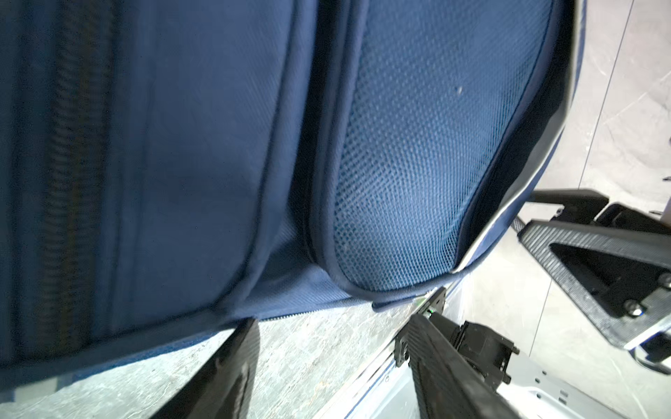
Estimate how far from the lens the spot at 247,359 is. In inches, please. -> About 3.3 in
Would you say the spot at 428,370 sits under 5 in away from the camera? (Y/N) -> Y
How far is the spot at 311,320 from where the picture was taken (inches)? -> About 9.9 in
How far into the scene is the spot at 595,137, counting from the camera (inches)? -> About 19.4 in
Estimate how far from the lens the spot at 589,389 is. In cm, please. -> About 58.1 cm
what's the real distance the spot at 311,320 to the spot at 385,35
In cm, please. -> About 24.9 cm
